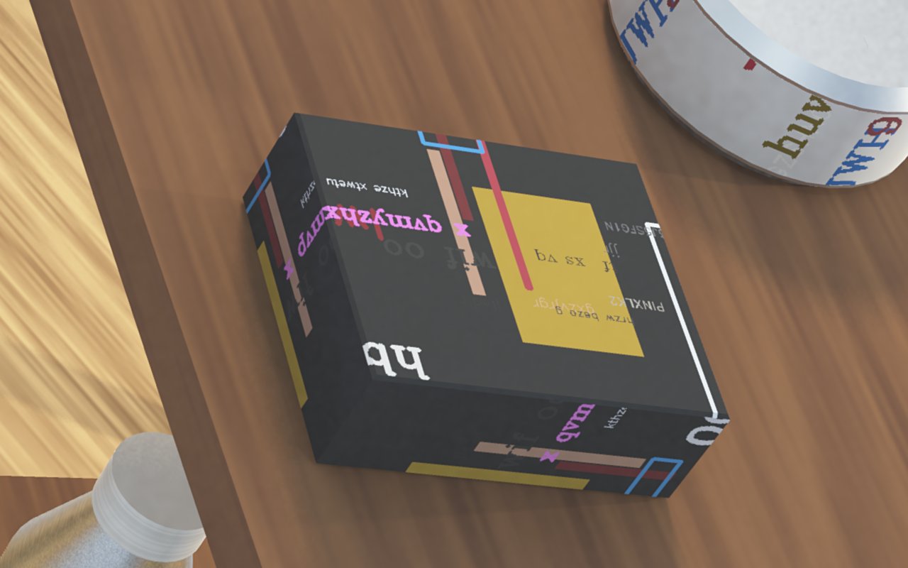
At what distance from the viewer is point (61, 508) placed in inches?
35.97

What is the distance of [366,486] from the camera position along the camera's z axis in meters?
0.74

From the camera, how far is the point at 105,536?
2.936 feet

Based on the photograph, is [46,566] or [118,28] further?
[46,566]

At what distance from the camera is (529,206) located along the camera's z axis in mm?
776

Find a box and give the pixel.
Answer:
(479, 310)

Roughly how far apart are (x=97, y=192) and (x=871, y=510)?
183 mm

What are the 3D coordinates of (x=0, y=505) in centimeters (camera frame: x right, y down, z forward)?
(-13.2, 6.4, 106.9)

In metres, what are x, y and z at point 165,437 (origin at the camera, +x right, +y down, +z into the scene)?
(-0.071, 0.038, 0.903)

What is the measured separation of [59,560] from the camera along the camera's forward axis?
2.956 ft

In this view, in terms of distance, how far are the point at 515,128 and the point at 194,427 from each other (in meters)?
0.14

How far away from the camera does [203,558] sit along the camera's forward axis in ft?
3.58

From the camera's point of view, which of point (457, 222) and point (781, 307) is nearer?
point (457, 222)

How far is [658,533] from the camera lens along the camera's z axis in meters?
0.77

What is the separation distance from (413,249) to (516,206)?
0.111 ft

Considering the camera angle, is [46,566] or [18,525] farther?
[18,525]

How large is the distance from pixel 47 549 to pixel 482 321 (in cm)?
20.1

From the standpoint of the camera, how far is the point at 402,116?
82.3 centimetres
